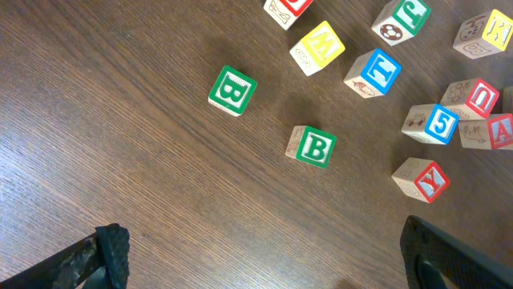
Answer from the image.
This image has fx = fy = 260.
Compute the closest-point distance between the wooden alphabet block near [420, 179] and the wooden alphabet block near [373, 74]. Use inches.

3.0in.

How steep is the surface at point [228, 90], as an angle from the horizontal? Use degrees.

2°.

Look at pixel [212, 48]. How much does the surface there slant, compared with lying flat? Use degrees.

0°.

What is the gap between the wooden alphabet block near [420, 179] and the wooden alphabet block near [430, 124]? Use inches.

0.6in.

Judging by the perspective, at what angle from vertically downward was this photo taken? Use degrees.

10°.

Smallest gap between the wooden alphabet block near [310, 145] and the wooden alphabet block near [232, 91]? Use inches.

1.9in.

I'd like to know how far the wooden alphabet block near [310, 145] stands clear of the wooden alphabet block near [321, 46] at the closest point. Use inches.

1.8in.

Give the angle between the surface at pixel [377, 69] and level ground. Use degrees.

1°.

